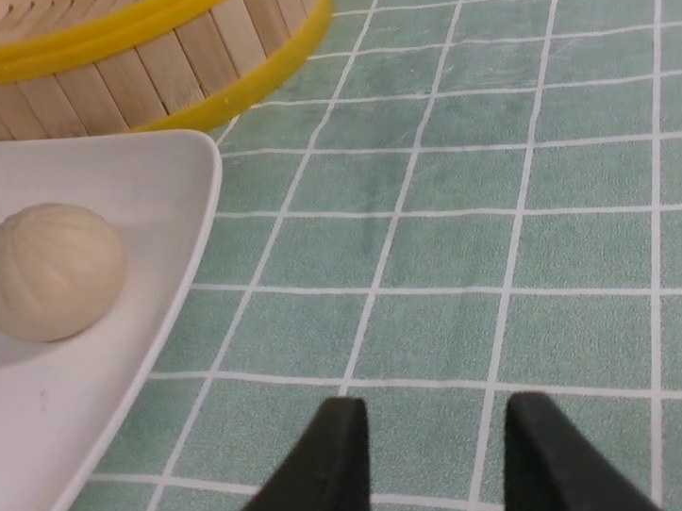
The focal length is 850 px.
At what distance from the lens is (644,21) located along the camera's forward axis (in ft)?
1.230

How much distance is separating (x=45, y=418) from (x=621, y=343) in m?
0.190

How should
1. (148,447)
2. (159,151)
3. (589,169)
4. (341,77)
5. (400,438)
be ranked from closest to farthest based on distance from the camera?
(400,438), (148,447), (589,169), (159,151), (341,77)

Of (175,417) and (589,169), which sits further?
(589,169)

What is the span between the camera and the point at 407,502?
24.2 cm

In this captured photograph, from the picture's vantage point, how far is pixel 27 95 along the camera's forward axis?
383 mm

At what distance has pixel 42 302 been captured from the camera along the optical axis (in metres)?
0.300

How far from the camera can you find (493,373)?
0.265 metres

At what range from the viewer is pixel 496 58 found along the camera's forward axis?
15.25 inches

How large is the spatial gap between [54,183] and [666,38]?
0.907ft

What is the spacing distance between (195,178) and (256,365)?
9.1 cm

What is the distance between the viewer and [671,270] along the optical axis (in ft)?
0.897

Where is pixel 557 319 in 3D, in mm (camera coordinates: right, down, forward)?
(70, 21, 273)

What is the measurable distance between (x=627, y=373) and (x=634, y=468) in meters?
0.031

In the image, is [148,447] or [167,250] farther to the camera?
[167,250]

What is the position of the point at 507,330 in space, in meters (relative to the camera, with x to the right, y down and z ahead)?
(0.054, 0.024, 0.275)

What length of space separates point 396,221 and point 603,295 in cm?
8.7

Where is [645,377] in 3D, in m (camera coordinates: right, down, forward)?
(0.090, 0.036, 0.248)

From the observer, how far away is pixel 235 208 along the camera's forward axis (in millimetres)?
358

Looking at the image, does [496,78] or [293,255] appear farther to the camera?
[496,78]

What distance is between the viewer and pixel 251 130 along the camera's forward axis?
39.7cm

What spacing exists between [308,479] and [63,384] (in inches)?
9.20

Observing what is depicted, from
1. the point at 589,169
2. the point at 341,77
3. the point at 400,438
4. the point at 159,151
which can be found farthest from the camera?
the point at 341,77
